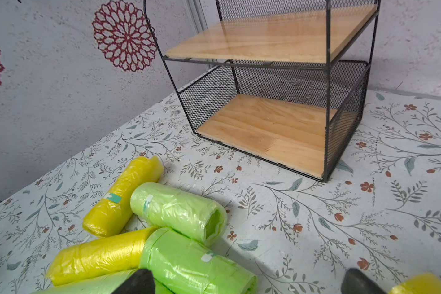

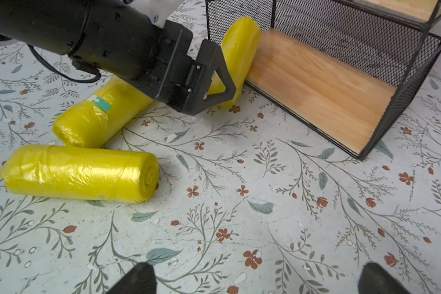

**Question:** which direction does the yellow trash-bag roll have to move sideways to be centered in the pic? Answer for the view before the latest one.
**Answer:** right

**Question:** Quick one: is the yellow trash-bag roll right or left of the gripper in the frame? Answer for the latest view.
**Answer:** left

